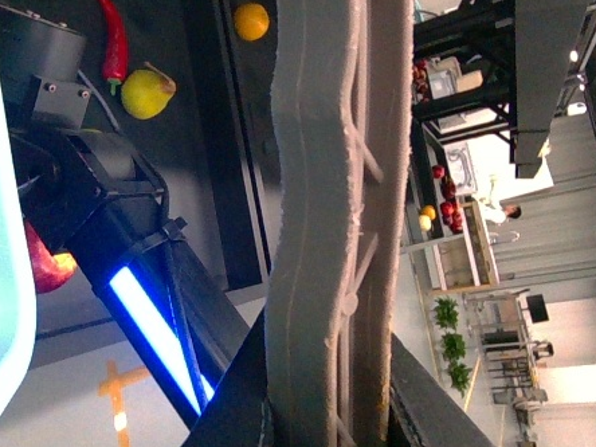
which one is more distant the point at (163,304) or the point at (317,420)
the point at (163,304)

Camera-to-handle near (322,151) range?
6.8cm

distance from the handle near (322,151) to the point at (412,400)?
3.5cm

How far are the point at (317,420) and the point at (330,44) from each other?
4.7cm

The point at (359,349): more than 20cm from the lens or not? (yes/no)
no

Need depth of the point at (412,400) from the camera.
7.2cm

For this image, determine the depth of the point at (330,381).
6.7cm

